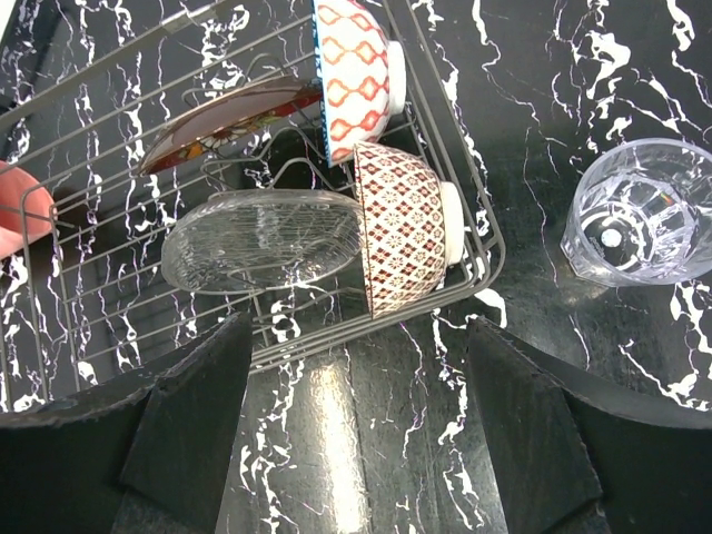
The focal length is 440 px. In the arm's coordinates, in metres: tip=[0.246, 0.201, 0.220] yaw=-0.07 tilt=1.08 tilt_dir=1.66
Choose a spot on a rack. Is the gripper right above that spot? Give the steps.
Rack: pixel (334, 334)
Spot straight below the gripper: (434, 342)
Gap right in the image: about -0.083 m
Gap up in the image: about 0.007 m
Image right, in the arm's axes = (cos(yaw), sin(yaw)) = (cos(-0.07), sin(-0.07)) = (0.998, -0.070)
Image up, in the arm's axes = (-sin(yaw), cos(yaw)) = (0.070, 0.998)
Move = gap right * image right + gap up * image up = -0.083 * (0.998, -0.070) + 0.007 * (0.070, 0.998) = (-0.082, 0.013) m
New position = tip + move = (0.246, 0.201) + (-0.082, 0.013) = (0.164, 0.214) m
Distance to move = sqrt((-0.082)^2 + 0.013^2) = 0.083 m
Lined up (within 0.02 m)? 0.083 >= 0.02, so no
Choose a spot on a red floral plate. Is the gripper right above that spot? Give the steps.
Red floral plate: pixel (234, 117)
Spot straight below the gripper: (434, 342)
Gap right in the image: about -0.104 m
Gap up in the image: about 0.139 m
Image right, in the arm's axes = (cos(yaw), sin(yaw)) = (cos(-0.07), sin(-0.07)) = (0.998, -0.070)
Image up, in the arm's axes = (-sin(yaw), cos(yaw)) = (0.070, 0.998)
Move = gap right * image right + gap up * image up = -0.104 * (0.998, -0.070) + 0.139 * (0.070, 0.998) = (-0.094, 0.146) m
New position = tip + move = (0.246, 0.201) + (-0.094, 0.146) = (0.152, 0.347) m
Distance to move = sqrt((-0.094)^2 + 0.146^2) = 0.174 m
Lined up (within 0.02 m)? 0.174 >= 0.02, so no
